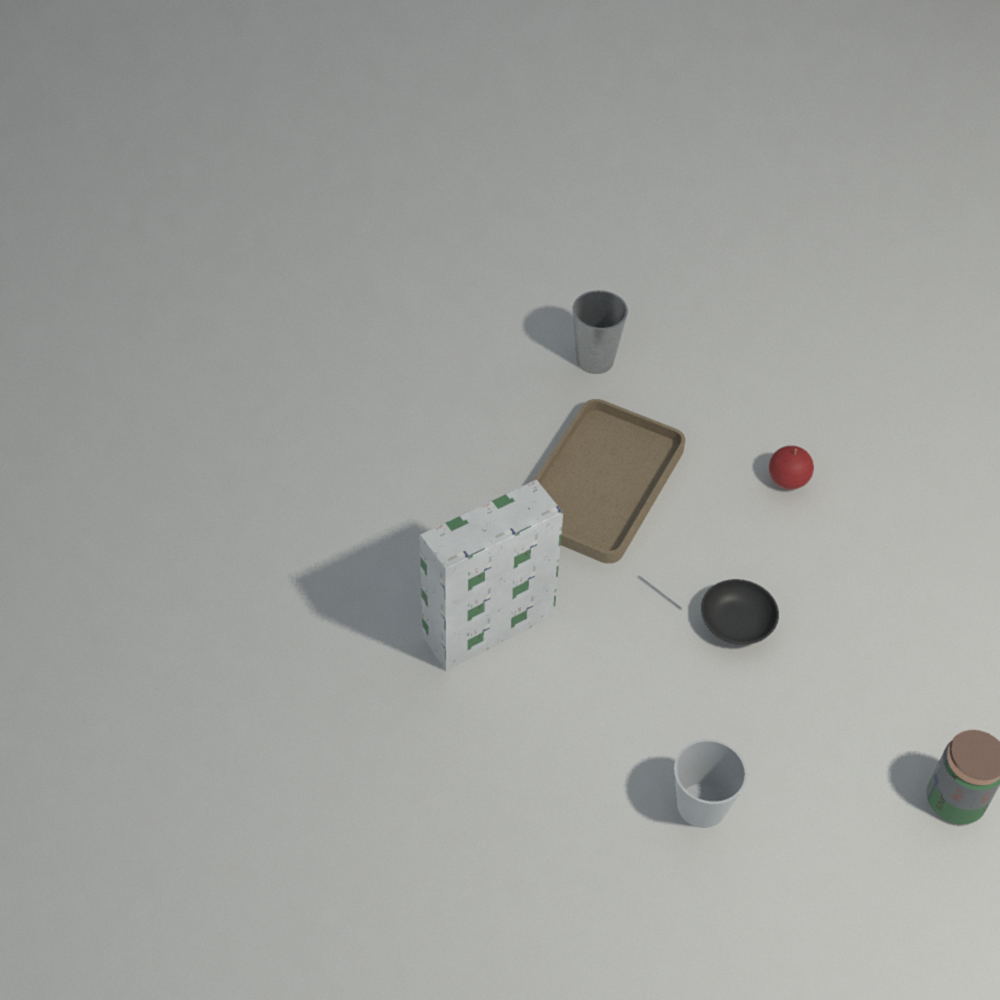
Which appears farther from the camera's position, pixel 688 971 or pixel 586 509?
pixel 586 509

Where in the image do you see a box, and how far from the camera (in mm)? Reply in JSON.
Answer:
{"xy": [490, 573], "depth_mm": 1906}

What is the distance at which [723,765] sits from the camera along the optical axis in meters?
1.883

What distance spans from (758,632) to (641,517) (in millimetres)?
224

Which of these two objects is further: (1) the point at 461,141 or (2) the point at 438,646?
(1) the point at 461,141

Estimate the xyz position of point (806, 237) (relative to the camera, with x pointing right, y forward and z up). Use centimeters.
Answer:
(48.4, 253.1, 41.5)

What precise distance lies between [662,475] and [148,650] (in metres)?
0.723

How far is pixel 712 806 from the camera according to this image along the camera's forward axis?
182.2 cm

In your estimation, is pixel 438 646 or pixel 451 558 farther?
pixel 438 646

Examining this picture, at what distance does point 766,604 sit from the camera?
2071 millimetres

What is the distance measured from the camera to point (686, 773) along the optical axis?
1.892m

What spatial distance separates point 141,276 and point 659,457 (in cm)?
84.6

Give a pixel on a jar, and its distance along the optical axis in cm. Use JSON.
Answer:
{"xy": [965, 777], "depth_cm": 181.9}

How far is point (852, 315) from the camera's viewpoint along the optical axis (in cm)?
242.5

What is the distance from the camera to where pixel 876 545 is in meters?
2.153

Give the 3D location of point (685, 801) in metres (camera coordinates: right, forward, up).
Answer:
(0.214, 1.844, -0.347)

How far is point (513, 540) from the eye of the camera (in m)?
1.883

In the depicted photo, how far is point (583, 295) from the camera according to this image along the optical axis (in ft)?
7.515

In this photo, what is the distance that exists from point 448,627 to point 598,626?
22.5 cm
